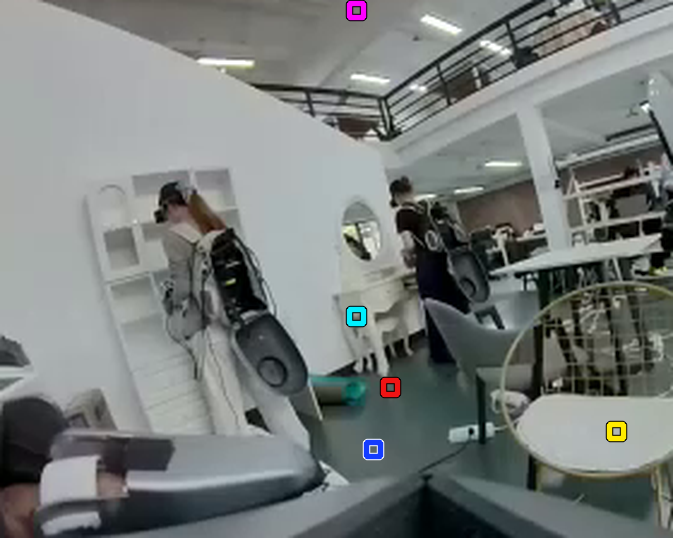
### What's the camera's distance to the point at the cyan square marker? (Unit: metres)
2.85

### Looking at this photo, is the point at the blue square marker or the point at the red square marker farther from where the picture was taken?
point at the red square marker

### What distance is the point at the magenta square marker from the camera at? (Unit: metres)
5.76

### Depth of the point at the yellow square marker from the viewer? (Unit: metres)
0.56

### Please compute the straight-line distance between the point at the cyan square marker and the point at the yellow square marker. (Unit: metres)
2.33

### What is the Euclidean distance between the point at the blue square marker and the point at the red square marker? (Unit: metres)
0.79

